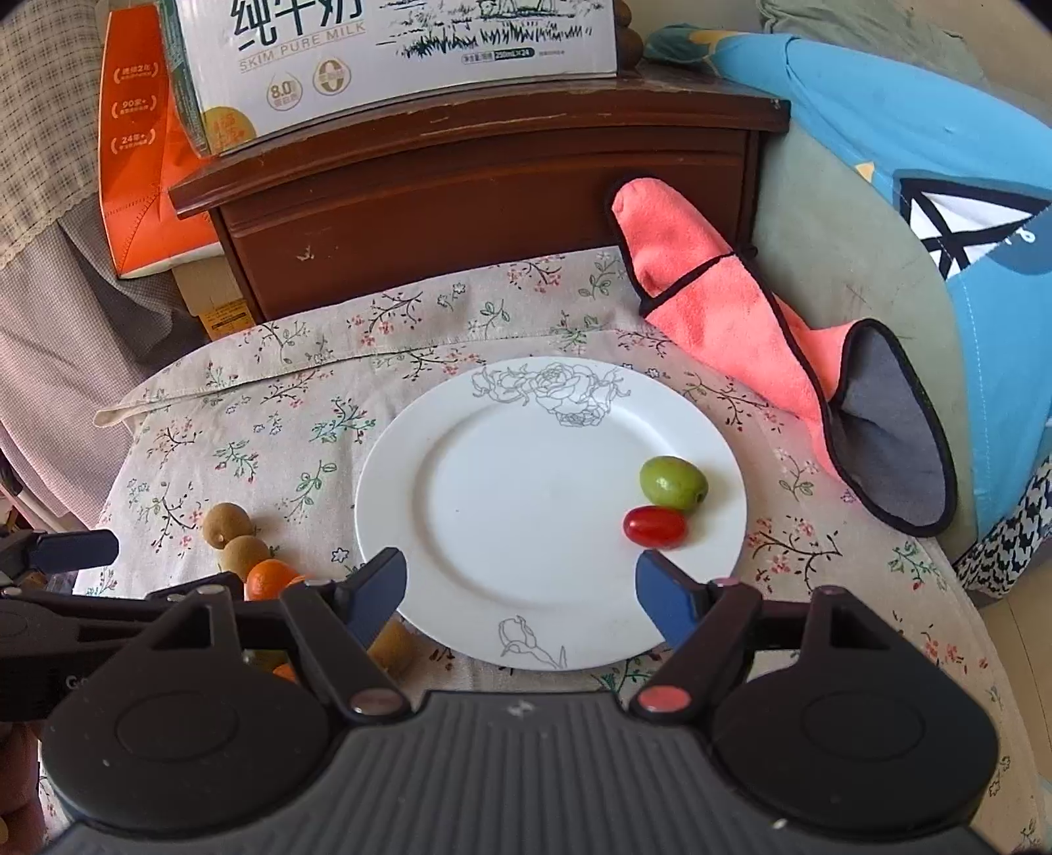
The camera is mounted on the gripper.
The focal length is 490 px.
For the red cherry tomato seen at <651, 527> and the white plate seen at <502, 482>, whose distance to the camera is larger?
The white plate
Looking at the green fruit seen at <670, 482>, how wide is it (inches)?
1.0 inches
